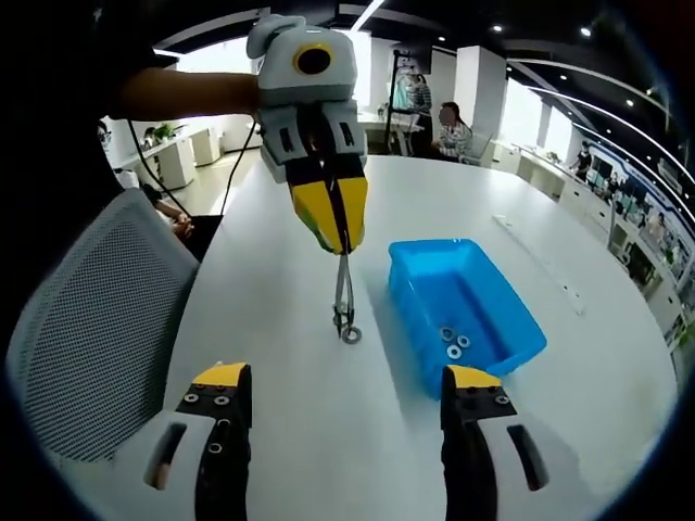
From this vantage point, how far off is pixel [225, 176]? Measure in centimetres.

268.3

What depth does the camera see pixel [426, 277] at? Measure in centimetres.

28.0

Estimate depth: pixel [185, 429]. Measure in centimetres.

6.3

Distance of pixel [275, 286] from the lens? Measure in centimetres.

26.5

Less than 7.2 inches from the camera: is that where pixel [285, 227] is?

No

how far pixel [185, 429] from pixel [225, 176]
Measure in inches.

132.1

